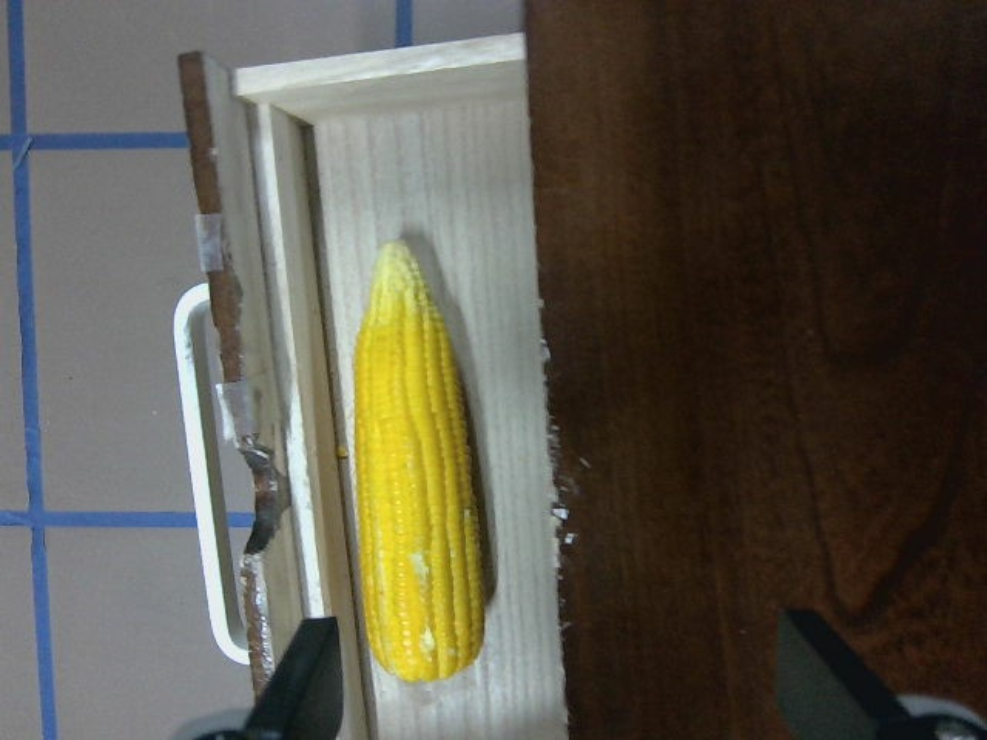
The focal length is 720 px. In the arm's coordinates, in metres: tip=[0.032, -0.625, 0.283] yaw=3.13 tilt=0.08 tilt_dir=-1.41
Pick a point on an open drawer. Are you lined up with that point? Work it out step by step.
Open drawer: pixel (357, 202)
Going straight down, the gripper lands at: (532, 478)
Offset right in the picture ≈ -0.078 m
Offset up in the picture ≈ 0.132 m
Picture right, in the arm's axes = (cos(yaw), sin(yaw)) = (cos(3.13), sin(3.13)) = (-1.000, 0.012)
Picture up, in the arm's axes = (-sin(yaw), cos(yaw)) = (-0.012, -1.000)
Move = offset right × picture right + offset up × picture up = -0.078 × (-1.000, 0.012) + 0.132 × (-0.012, -1.000) = (0.076, -0.133) m
New position = tip + move = (0.032, -0.625) + (0.076, -0.133) = (0.108, -0.758) m
Length of the move = √(0.076² + (-0.133)²) = 0.153 m
Lined up (within 0.02 m)? 0.153 ≥ 0.02, so no
